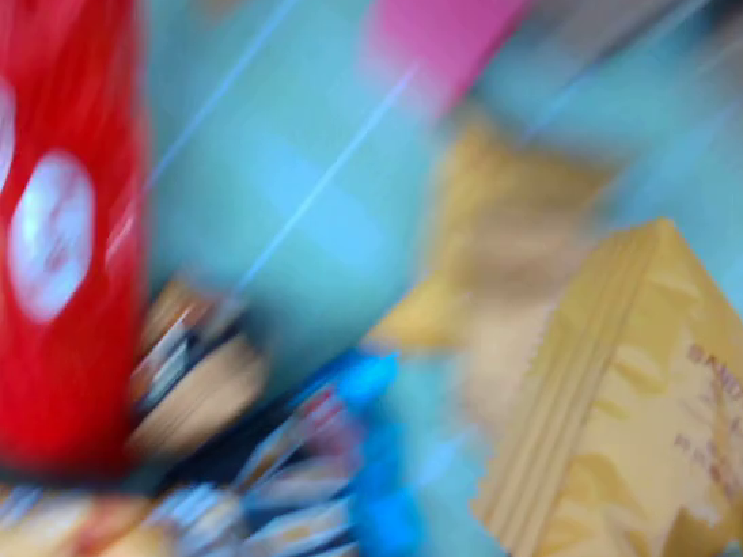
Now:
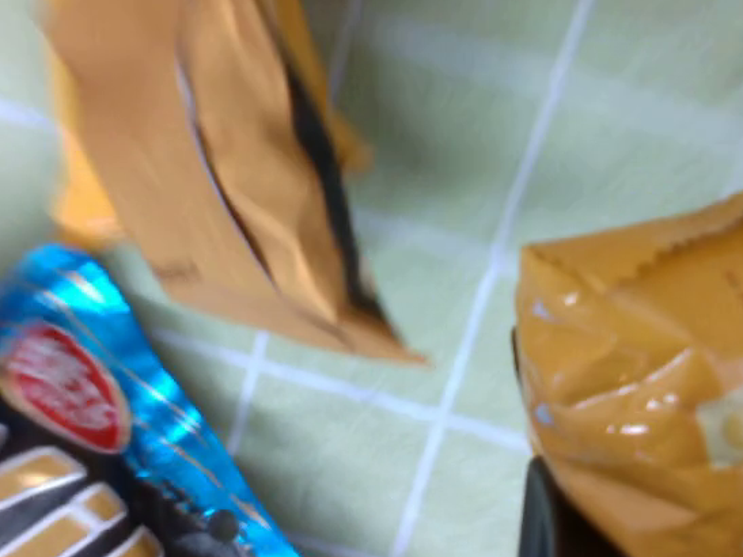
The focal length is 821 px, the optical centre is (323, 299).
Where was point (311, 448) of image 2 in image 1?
[440, 541]
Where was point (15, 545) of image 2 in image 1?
[281, 528]
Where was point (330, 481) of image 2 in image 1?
out of view
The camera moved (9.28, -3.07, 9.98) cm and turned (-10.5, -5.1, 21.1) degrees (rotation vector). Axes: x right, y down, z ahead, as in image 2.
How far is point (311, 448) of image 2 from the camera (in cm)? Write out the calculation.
In image 1: (440, 541)
Lens distortion: small
Without the rotation = (440, 541) rotated by (10.5, 5.1, -21.1) degrees = (561, 320)
Disparity in x = 561 - 311 = 250 px
Pixels from centre = 561 - 323 = 238 px
Depth = (focal length * move right - pixels from centre * move ahead) / disparity = (821 * 9.28 - 238 * 9.98) / 250 = (7618.88 - 2375.24) / 250 = 5243.64 / 250 = 21.0 cm
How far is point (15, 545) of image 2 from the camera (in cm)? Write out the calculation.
In image 1: (281, 528)
Lens distortion: small
Without the rotation = (281, 528) rotated by (10.5, 5.1, -21.1) degrees = (409, 362)
Disparity in x = 409 - 15 = 394 px
Pixels from centre = 409 - 323 = 86 px
Depth = (focal length * move right - pixels from centre * move ahead) / disparity = (821 * 9.28 - 86 * 9.98) / 394 = (7618.88 - 858.28) / 394 = 6760.6 / 394 = 17.2 cm
